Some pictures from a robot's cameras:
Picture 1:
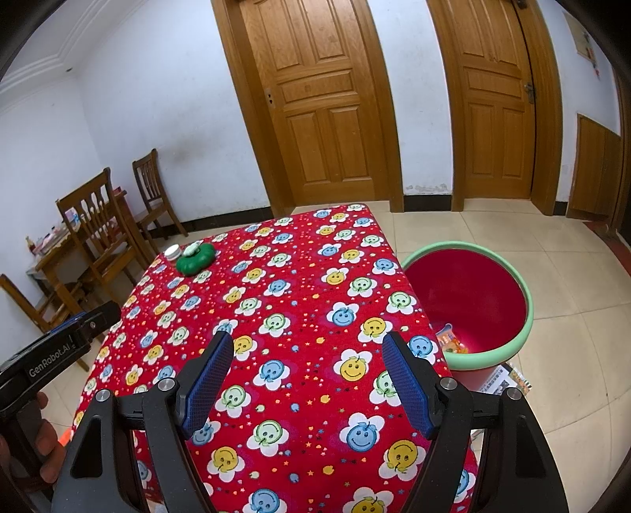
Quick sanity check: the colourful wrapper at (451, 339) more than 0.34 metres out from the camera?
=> Yes
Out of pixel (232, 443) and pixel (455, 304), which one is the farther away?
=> Pixel (455, 304)
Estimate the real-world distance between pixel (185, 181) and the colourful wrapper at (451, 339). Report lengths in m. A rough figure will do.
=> 2.17 metres
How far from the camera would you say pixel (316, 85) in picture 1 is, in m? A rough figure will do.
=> 1.33 metres
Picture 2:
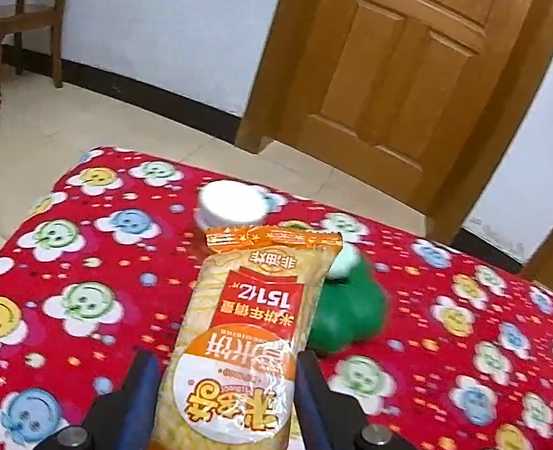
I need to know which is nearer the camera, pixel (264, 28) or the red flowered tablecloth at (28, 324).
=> The red flowered tablecloth at (28, 324)
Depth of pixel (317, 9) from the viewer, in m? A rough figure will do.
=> 1.44 metres
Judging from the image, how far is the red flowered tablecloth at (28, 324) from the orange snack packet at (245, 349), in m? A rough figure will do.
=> 0.13 metres
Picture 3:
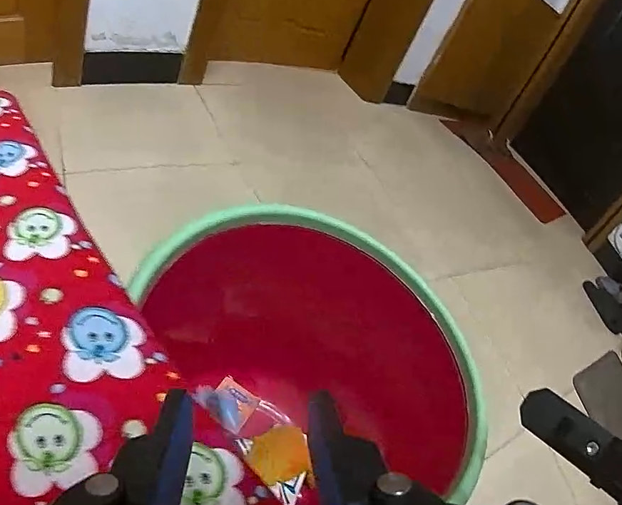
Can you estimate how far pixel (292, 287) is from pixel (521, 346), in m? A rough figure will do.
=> 1.10 metres
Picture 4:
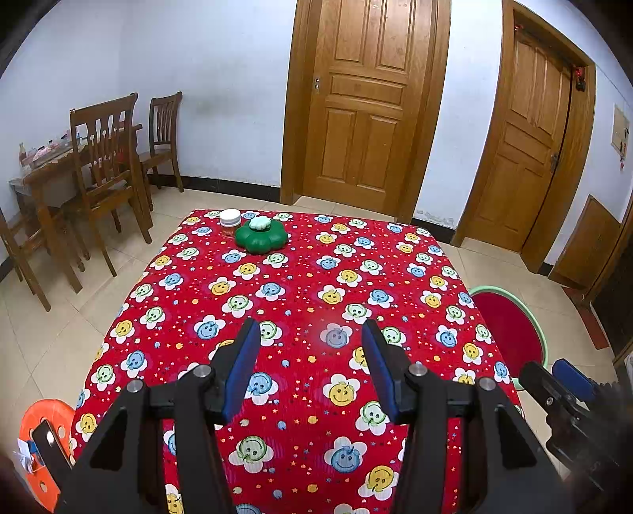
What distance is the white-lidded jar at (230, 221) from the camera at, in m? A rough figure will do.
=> 0.42 metres
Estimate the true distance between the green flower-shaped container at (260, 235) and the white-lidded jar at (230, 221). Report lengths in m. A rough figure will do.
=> 0.07 metres
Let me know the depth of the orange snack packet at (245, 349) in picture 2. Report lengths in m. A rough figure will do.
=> 0.11 metres
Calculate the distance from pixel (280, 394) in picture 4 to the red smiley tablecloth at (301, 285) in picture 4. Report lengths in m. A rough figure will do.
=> 0.17 metres
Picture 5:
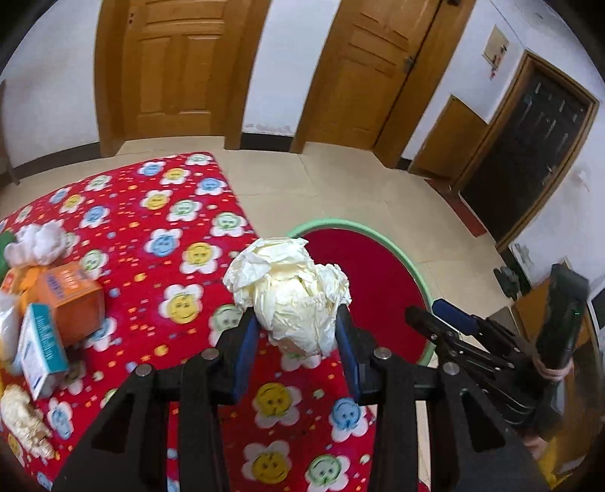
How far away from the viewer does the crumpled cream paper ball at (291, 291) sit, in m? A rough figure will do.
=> 0.10 metres
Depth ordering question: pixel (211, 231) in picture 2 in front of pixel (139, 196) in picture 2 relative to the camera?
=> Yes
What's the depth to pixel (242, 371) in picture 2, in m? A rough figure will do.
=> 0.10 metres
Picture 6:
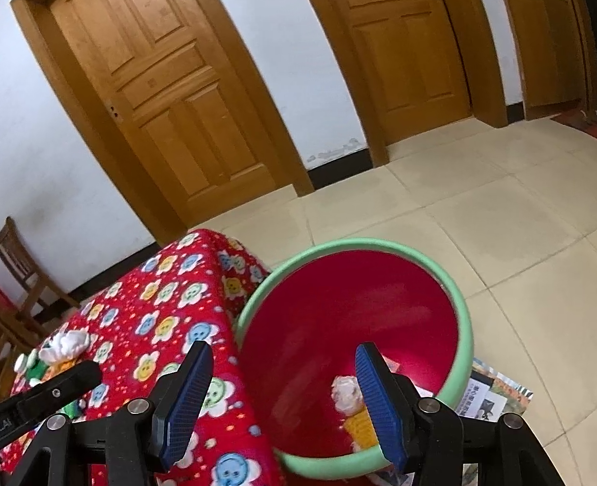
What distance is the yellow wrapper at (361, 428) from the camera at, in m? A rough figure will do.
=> 0.37 metres
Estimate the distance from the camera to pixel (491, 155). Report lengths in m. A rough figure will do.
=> 1.27 metres
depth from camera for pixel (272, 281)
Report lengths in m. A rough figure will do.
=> 0.34 metres
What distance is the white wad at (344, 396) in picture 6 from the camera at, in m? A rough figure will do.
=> 0.40 metres
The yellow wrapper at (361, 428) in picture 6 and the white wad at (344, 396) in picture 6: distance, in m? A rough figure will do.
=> 0.06 metres
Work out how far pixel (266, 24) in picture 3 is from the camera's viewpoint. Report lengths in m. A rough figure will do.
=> 1.67 metres
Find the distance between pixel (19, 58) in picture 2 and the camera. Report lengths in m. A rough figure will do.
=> 1.65 metres
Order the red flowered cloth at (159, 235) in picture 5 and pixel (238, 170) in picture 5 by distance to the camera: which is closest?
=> The red flowered cloth at (159, 235) in picture 5
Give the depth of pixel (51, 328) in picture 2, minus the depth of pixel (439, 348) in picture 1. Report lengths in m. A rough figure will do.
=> -0.05 metres
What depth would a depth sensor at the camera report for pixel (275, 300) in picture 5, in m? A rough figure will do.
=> 0.10 metres
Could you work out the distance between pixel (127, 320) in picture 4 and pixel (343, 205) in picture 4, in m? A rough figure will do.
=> 1.78 metres
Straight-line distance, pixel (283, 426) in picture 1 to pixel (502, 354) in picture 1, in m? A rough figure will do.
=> 0.26 metres
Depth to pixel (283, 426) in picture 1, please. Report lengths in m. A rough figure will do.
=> 0.20 metres
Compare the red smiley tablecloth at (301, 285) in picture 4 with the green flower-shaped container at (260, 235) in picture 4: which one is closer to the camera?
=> The red smiley tablecloth
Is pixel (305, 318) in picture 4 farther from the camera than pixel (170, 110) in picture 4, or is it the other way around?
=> Pixel (170, 110) in picture 4
